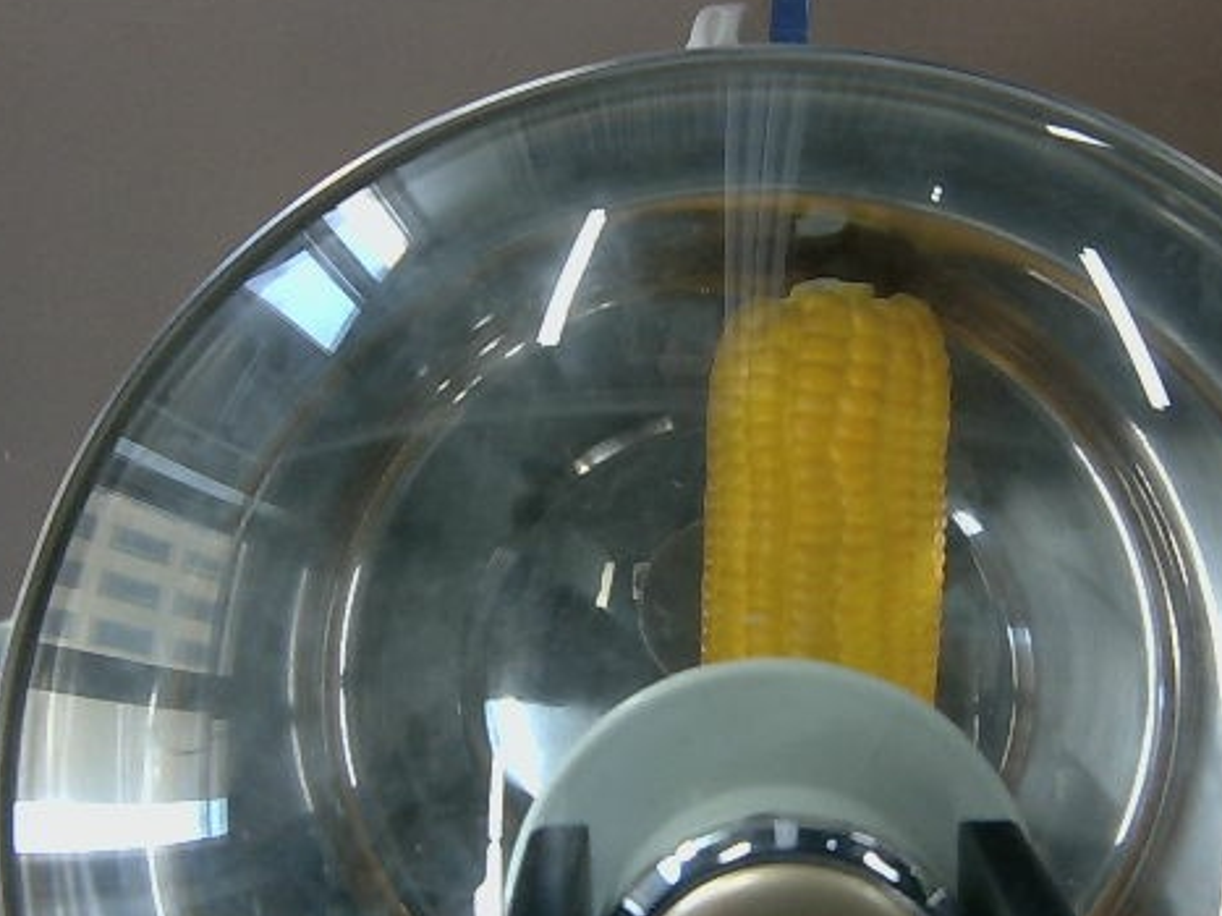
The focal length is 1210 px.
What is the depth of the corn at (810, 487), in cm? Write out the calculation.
Actual size ≈ 4.6 cm
Edges: (708, 484), (943, 493)
Size in pixels = sqrt((943 - 708)^2 + (493 - 484)^2) = 235 px
Depth = focal length * actual size / size in pixels = 1210 * 4.6 / 235 = 23.7 cm
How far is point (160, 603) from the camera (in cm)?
20.8
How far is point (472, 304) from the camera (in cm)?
22.4
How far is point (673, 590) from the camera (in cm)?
28.4
